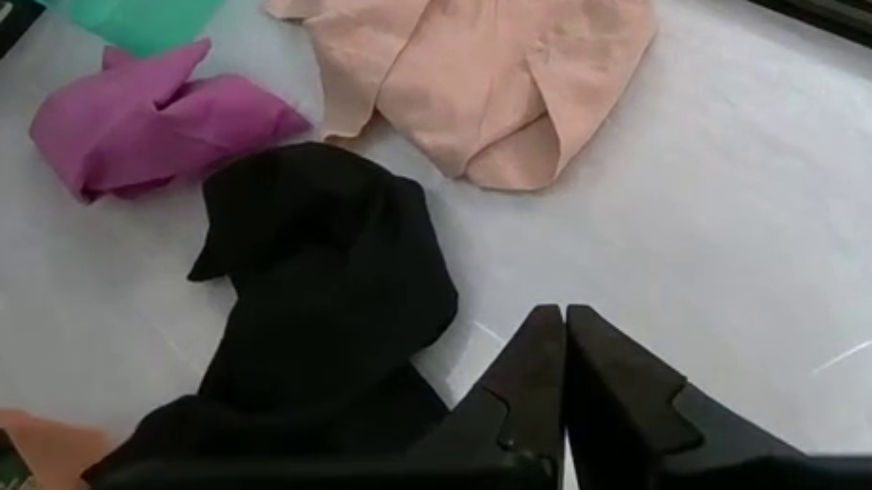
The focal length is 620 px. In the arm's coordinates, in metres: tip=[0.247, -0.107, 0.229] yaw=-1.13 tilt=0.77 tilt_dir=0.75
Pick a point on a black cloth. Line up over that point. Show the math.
Black cloth: pixel (322, 244)
Spot straight below the gripper: (656, 419)
Gap right in the image ≈ -0.177 m
Gap up in the image ≈ 0.094 m
Image right, in the arm's axes = (cos(yaw), sin(yaw)) = (cos(-1.13), sin(-1.13)) = (0.427, -0.904)
Image up, in the arm's axes = (-sin(yaw), cos(yaw)) = (0.904, 0.427)
Move = gap right · image right + gap up · image up = -0.177 · (0.427, -0.904) + 0.094 · (0.904, 0.427) = (0.009, 0.200) m
New position = tip + move = (0.247, -0.107) + (0.009, 0.200) = (0.256, 0.093) m
Length of the move = √(0.009² + 0.200²) = 0.200 m
Lined up already (within 0.02 m)? 0.200 ≥ 0.02, so no
